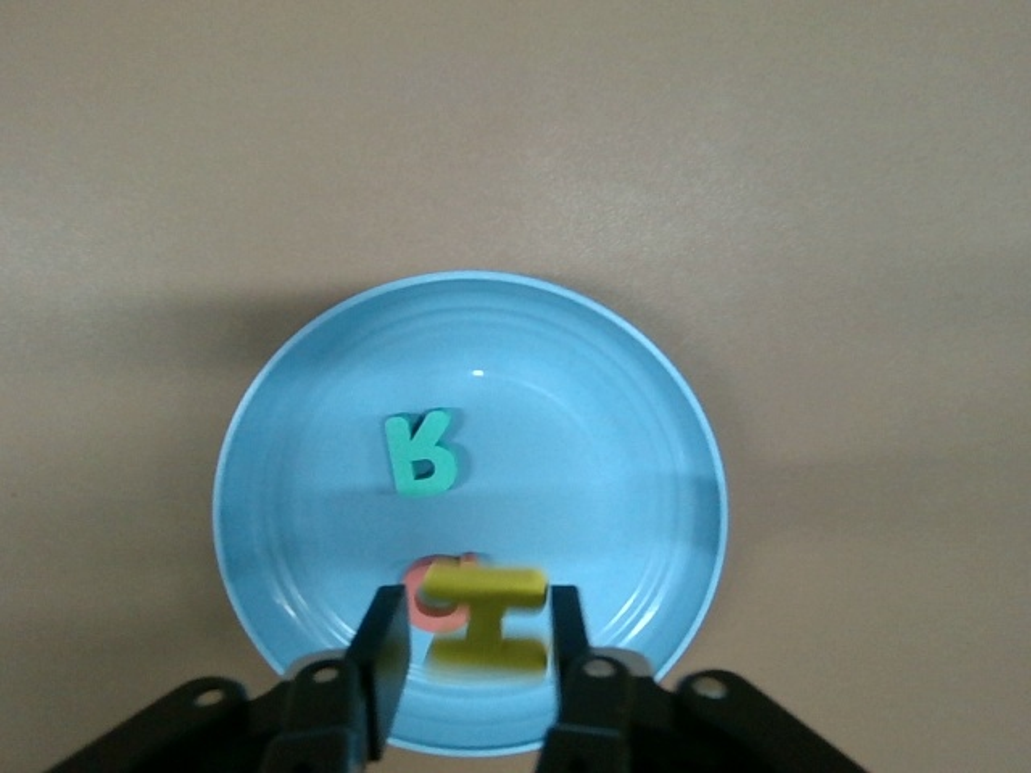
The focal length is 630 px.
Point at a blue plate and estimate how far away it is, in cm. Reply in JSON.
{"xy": [588, 482], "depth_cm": 25.7}
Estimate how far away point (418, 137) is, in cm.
23.8
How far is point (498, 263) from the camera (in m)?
0.246
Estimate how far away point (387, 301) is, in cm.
22.8
